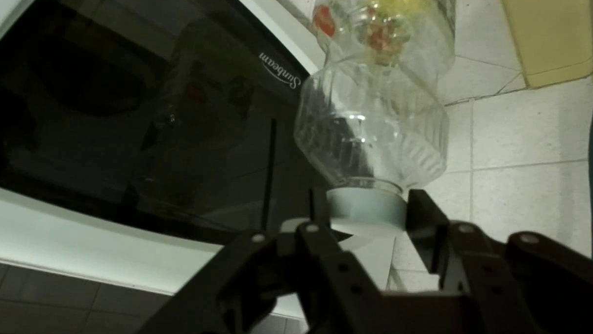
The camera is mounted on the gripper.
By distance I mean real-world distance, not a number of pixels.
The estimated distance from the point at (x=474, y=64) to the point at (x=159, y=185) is 30.3 cm.
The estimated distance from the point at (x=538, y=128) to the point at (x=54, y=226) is 38.4 cm.
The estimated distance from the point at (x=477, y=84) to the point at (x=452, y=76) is 2.9 cm.
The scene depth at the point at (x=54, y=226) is 16.8 cm.
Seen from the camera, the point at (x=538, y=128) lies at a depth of 33.5 cm.
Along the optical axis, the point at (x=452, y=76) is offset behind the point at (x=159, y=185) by 15.2 cm.
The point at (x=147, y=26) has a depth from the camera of 22.0 cm.
